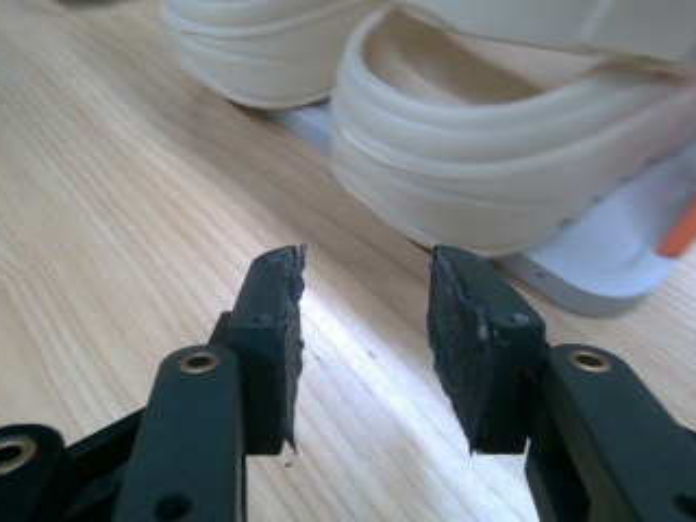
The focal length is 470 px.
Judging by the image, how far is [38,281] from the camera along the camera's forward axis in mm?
178

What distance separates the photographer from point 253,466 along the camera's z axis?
13.8 cm

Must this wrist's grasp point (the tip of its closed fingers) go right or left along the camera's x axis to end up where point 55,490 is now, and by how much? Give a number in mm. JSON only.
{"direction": "left", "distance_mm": 39}

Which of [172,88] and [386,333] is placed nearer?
[386,333]

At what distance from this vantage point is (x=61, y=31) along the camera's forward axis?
0.936 ft

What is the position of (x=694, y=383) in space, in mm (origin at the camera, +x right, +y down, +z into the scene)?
(105, 37, 147)

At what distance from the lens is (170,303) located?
0.558 feet

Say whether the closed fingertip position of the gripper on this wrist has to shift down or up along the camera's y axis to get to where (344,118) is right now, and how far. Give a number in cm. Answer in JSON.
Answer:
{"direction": "up", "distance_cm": 4.9}

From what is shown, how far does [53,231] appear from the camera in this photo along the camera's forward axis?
192mm

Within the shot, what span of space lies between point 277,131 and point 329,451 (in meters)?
0.146

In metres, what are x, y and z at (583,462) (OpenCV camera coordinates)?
(0.029, 0.024, 0.058)

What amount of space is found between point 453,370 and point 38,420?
13.6cm

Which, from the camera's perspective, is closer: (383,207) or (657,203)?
(383,207)

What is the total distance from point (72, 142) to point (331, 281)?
15.3cm

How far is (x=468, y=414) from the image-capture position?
84 millimetres

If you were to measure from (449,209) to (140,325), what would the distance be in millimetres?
113

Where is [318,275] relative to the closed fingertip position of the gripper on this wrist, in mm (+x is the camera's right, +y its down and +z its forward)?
(-15, -1, 62)

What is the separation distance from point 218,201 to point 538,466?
161 mm

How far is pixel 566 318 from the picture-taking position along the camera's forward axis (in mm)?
161

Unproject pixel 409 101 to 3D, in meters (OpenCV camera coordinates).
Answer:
(0.016, -0.042, 0.124)

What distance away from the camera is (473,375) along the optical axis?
0.081 m

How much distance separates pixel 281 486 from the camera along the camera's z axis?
5.29 inches

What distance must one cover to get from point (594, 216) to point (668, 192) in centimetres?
3.1

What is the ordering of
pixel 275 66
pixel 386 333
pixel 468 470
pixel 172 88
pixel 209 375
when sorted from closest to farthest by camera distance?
pixel 209 375 → pixel 468 470 → pixel 386 333 → pixel 275 66 → pixel 172 88

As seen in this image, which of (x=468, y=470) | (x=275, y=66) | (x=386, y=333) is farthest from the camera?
(x=275, y=66)

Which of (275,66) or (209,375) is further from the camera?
(275,66)

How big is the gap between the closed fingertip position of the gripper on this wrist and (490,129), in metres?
0.051
